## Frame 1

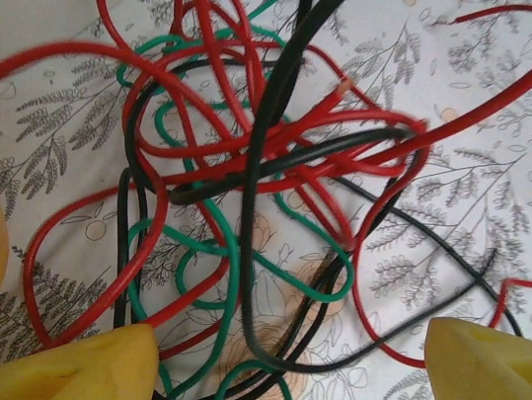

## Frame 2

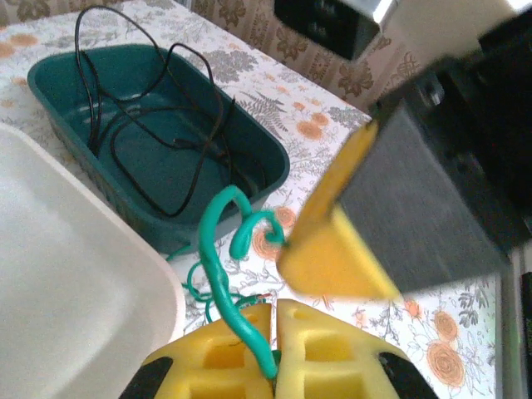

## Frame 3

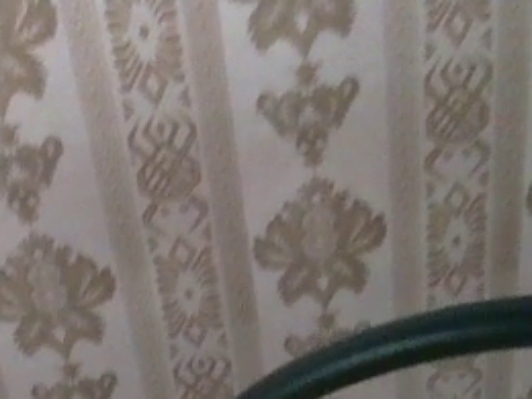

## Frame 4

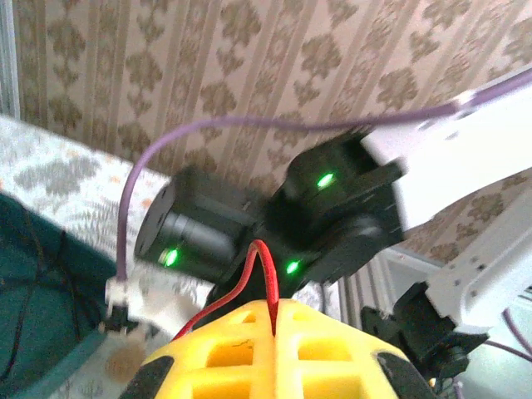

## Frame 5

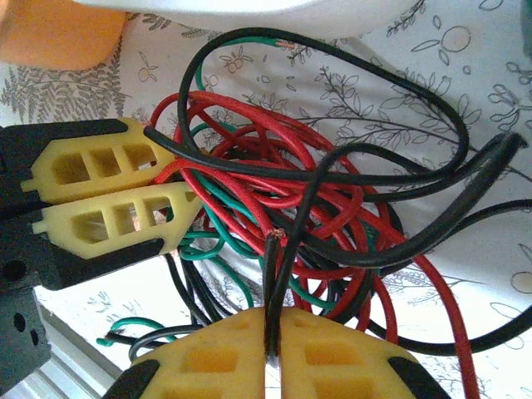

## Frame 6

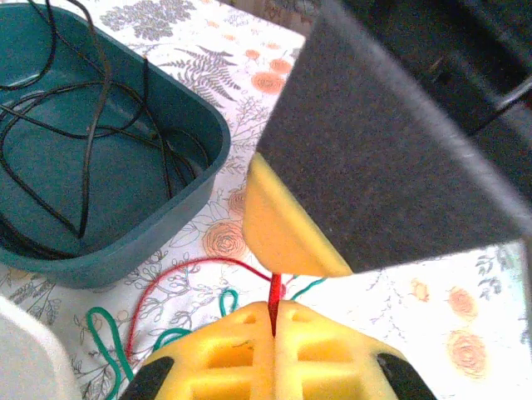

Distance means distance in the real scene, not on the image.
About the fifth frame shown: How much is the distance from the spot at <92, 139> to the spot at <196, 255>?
approximately 8 centimeters
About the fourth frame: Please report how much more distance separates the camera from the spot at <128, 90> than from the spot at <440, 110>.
approximately 39 centimeters
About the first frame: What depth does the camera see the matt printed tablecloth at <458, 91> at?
approximately 21 centimeters
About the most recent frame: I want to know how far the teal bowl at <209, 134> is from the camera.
approximately 26 centimeters
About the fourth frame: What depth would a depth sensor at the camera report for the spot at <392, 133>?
approximately 21 centimeters
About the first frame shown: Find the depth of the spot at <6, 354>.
approximately 15 centimeters
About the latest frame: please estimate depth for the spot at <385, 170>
approximately 6 centimeters
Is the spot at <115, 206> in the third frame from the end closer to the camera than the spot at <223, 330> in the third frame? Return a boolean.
false
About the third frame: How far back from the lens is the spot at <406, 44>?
approximately 39 centimeters
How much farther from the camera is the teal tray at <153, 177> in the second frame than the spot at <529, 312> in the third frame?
27 centimeters
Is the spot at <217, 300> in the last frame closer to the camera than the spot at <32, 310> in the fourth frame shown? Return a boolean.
true
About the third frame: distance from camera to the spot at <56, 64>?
approximately 36 centimeters
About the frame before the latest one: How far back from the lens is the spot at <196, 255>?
approximately 17 centimeters
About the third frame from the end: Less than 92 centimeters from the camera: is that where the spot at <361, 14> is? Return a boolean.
true
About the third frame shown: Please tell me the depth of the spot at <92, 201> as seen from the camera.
approximately 38 centimeters
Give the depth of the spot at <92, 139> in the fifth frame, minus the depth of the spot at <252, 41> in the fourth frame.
-42 centimeters
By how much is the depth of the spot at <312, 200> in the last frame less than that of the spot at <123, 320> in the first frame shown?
8 centimeters
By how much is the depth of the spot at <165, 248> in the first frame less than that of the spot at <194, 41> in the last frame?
24 centimeters
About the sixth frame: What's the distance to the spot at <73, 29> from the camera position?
approximately 28 centimeters
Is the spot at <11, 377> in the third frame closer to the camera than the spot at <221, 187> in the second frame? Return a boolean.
false
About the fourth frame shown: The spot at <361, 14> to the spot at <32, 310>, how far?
approximately 58 centimeters
